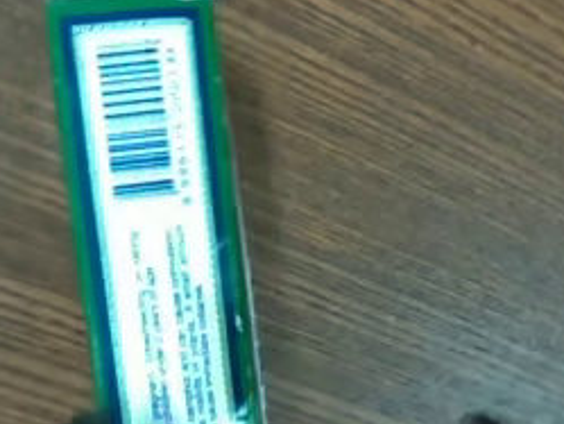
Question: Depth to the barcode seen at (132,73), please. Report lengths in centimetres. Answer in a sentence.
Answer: In camera coordinates, the barcode seen at (132,73) has a depth of 10.9 centimetres.

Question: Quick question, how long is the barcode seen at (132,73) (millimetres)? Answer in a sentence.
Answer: A ruler laid along the barcode seen at (132,73) would read about 23 millimetres.

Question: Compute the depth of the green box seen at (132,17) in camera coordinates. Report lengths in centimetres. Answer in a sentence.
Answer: The z-distance from the camera to the green box seen at (132,17) is 10.9 centimetres.

